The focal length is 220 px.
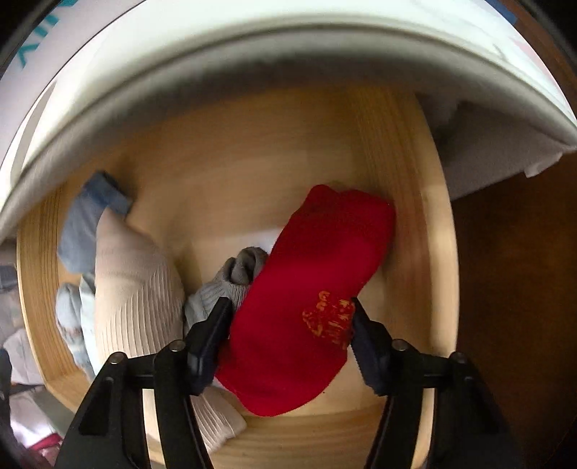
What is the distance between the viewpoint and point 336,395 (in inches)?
6.02

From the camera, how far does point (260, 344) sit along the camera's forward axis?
8.6 cm

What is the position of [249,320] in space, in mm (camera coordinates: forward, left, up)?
(91, 16, -32)

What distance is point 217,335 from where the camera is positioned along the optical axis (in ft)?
0.28

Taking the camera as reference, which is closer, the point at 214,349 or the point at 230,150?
the point at 214,349

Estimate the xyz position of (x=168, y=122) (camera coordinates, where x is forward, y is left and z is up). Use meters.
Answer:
(0.171, 0.116, 0.122)

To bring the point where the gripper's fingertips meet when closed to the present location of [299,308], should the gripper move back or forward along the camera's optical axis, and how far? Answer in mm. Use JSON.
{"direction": "back", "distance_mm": 39}

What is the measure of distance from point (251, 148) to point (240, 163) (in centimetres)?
1.5

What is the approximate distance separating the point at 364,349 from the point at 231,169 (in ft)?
0.51

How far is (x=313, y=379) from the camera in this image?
0.09 meters

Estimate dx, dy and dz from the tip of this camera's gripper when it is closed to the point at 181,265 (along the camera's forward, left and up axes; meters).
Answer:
(0.039, 0.087, 0.021)

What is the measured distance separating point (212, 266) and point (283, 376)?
0.11 metres

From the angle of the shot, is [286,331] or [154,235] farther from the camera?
[154,235]

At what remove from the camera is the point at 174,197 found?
0.17 metres

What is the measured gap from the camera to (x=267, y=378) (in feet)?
0.27

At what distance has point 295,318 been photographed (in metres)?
0.09

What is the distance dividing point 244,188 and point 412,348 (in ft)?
0.50

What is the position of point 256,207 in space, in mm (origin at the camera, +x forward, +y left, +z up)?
(164, 22, 29)

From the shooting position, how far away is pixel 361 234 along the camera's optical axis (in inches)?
3.99

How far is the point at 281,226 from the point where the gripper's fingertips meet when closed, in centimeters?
6.1

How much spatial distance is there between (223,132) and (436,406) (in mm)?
223

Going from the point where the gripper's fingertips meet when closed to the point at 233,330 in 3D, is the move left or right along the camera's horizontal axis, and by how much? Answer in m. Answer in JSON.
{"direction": "left", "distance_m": 0.024}

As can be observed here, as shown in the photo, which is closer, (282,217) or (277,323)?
(277,323)

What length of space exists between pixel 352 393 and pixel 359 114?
0.756ft

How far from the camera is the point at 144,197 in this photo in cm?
17.2
